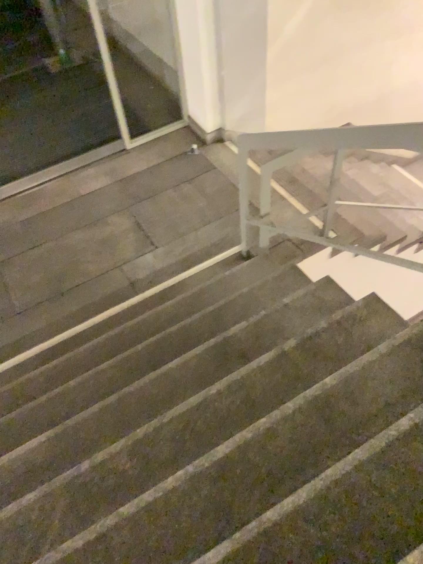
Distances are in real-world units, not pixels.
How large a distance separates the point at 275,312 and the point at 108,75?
261 cm

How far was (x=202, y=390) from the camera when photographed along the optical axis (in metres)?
2.07

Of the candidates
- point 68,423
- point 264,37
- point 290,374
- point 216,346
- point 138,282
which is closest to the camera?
point 290,374

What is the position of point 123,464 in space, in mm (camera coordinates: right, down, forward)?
(-333, 721, 1788)

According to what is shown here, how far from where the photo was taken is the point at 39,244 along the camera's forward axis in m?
3.72

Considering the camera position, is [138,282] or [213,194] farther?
[213,194]

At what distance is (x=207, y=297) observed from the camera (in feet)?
9.34

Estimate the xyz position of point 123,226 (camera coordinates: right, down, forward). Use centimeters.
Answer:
(-70, -40, 378)

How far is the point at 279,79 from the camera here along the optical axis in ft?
14.0

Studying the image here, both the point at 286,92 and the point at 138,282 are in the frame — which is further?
the point at 286,92

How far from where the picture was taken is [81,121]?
4.93 meters

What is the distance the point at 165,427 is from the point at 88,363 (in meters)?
0.87

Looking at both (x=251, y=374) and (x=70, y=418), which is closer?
(x=251, y=374)

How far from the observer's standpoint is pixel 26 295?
133 inches

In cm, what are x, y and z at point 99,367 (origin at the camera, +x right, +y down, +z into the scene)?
(-60, 49, 251)

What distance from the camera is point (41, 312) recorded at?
326cm

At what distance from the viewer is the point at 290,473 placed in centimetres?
153

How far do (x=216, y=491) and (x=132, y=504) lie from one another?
0.90 feet

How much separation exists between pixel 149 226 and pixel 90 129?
5.46 feet

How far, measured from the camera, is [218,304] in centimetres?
273

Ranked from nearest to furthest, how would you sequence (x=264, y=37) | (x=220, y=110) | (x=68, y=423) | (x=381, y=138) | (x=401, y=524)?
(x=401, y=524), (x=381, y=138), (x=68, y=423), (x=264, y=37), (x=220, y=110)

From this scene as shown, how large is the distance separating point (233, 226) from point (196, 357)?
1591 mm

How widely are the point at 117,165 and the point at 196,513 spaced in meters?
3.42
